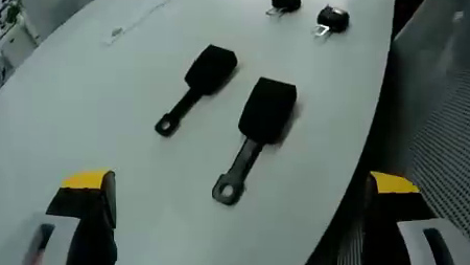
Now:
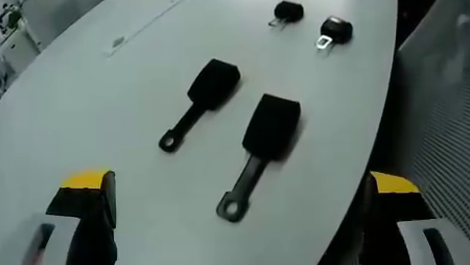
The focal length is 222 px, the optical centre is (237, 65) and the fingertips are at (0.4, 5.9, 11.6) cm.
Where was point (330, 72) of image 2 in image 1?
[326, 59]
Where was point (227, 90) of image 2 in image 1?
[223, 75]
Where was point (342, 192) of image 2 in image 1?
[339, 174]
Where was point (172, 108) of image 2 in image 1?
[170, 92]
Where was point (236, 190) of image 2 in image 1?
[232, 172]
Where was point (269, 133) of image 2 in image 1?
[265, 116]
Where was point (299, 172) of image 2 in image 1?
[295, 155]
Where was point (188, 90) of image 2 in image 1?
[185, 75]
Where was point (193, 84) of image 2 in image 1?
[190, 69]
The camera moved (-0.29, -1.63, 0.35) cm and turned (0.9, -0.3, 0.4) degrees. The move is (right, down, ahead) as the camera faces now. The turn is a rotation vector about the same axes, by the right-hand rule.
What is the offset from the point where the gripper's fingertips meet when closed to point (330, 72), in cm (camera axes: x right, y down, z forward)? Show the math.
Match in image 1: (326, 59)
Lens distortion: too large to triangulate
Depth ~ 31.0 cm
Right of the camera ~ 13.9 cm
Down from the camera ~ 1.0 cm
From the fingertips = (right, down, depth) - fingertips = (13.9, 1.0, 31.0) - (0.4, 5.9, 11.6) = (13.5, -4.9, 19.4) cm
Between the fingers? no
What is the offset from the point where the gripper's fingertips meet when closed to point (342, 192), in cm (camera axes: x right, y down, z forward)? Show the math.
Match in image 1: (339, 174)
Lens distortion: too large to triangulate
Depth ~ 18.8 cm
Right of the camera ~ 11.1 cm
Down from the camera ~ 13.3 cm
From the fingertips = (right, down, depth) - fingertips = (11.1, 13.3, 18.8) - (0.4, 5.9, 11.6) = (10.7, 7.4, 7.2) cm
Between the fingers? no
